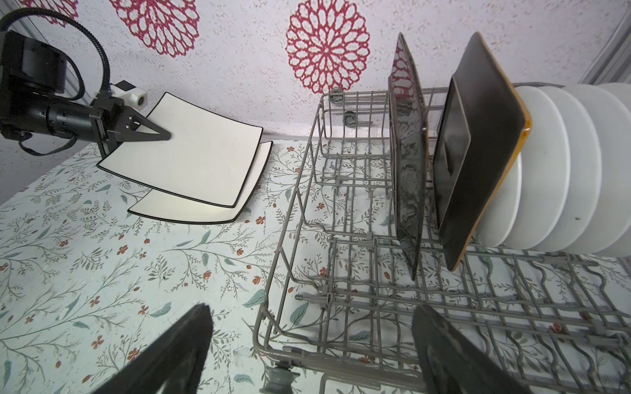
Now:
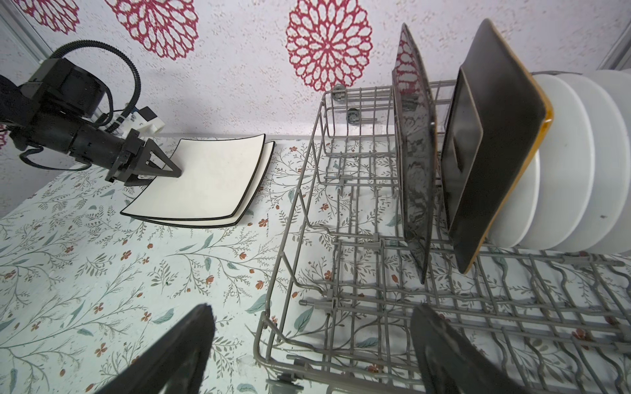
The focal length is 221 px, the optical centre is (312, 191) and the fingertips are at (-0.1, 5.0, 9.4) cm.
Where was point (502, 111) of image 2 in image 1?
[488, 119]
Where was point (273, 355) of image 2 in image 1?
[270, 344]
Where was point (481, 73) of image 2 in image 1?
[470, 83]
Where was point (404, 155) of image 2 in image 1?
[398, 158]
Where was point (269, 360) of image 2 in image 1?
[267, 347]
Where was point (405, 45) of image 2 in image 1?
[401, 52]
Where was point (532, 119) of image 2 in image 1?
[514, 127]
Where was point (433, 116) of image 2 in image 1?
[425, 122]
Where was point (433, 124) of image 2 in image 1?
[425, 129]
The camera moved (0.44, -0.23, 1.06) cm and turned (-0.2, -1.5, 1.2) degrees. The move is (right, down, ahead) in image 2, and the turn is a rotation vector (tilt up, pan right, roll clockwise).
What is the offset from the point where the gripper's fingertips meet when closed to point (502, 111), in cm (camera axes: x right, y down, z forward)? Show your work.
Match in image 1: (488, 119)
Lens distortion: small
Corrected for the turn = (488, 119) rotated by (0.2, 1.5, -1.2) degrees = (496, 113)
Parallax in x = 496 - 502 = -6 px, too small to triangulate
Estimated depth: about 16.5 cm
Right of the camera: about 14.2 cm
Down from the camera: about -5.6 cm
From the fingertips = (right, down, depth) - fingertips = (14.2, -5.6, 16.5) - (-0.1, 5.0, 9.4) = (14.3, -10.6, 7.1) cm
Would the fingertips close on that exact spot? no
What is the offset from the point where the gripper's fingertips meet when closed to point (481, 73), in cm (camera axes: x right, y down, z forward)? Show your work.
Match in image 1: (470, 83)
Lens distortion: small
Corrected for the turn = (470, 83) rotated by (0.2, 1.5, -1.2) degrees = (477, 77)
Parallax in x = 477 - 481 = -4 px, too small to triangulate
Estimated depth: about 21.0 cm
Right of the camera: about 16.1 cm
Down from the camera: about -10.5 cm
From the fingertips = (right, down, depth) - fingertips = (16.1, -10.5, 21.0) - (-0.1, 5.0, 9.4) = (16.2, -15.5, 11.6) cm
Would the fingertips close on that exact spot? no
